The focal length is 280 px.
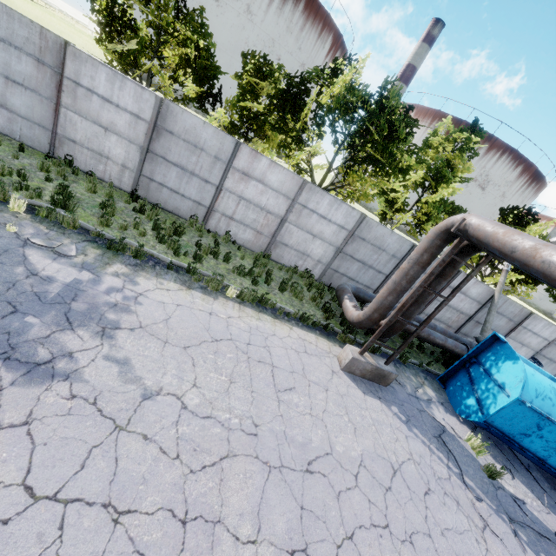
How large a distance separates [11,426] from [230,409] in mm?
3134

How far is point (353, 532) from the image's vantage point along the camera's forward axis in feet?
15.1

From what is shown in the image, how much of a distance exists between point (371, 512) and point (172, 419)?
3.98m

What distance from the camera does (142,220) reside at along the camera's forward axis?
9.70 metres

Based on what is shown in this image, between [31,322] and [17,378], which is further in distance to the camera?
[31,322]

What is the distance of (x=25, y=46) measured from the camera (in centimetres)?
865

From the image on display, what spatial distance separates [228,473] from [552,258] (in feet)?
20.9

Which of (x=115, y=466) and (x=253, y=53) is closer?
(x=115, y=466)

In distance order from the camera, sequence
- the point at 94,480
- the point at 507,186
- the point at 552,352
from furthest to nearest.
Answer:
the point at 507,186 > the point at 552,352 > the point at 94,480

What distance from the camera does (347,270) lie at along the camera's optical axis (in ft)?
43.0

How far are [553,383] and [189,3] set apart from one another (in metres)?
78.3

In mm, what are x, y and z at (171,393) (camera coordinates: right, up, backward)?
(-1914, -2086, -5000)

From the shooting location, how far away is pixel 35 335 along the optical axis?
4.64m

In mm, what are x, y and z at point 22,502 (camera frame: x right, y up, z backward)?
(-2838, -2491, -3084)

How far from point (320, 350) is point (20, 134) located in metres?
12.7

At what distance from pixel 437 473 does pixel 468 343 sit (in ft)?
27.5

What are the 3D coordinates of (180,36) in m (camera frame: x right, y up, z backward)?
(-5.06, 12.48, -14.39)

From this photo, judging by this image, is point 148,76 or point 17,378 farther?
point 148,76

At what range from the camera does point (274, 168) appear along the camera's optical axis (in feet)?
35.4

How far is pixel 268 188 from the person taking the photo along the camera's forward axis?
36.5ft

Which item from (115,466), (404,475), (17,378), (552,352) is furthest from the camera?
(552,352)

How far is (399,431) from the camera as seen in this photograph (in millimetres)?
7316

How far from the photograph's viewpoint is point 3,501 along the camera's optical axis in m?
3.02
